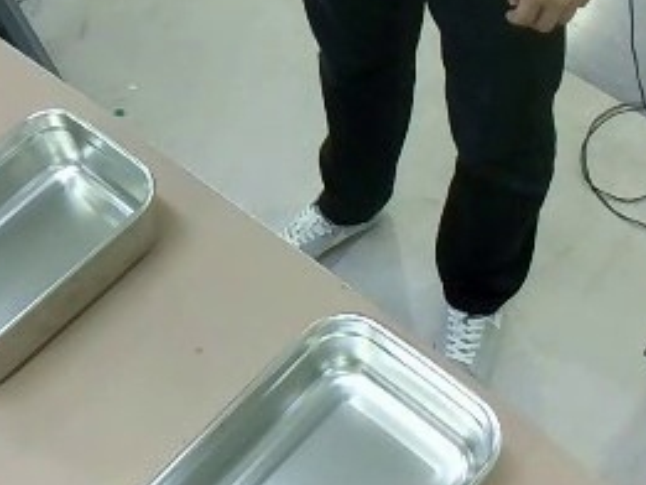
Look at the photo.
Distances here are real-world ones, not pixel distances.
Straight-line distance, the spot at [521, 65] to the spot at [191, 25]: 1194 mm.
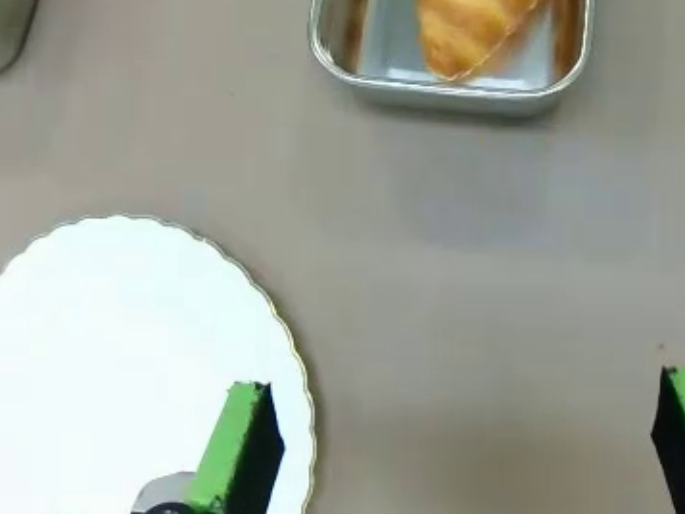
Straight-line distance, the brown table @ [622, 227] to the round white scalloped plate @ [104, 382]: 282 mm.
